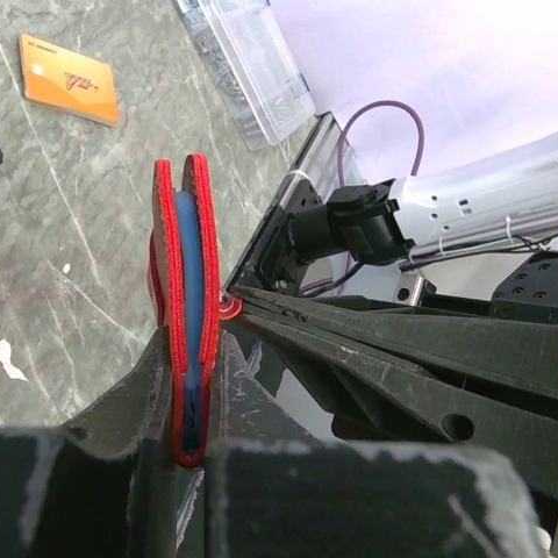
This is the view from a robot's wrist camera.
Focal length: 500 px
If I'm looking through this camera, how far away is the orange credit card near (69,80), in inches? 16.2
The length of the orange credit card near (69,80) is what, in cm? 8.4
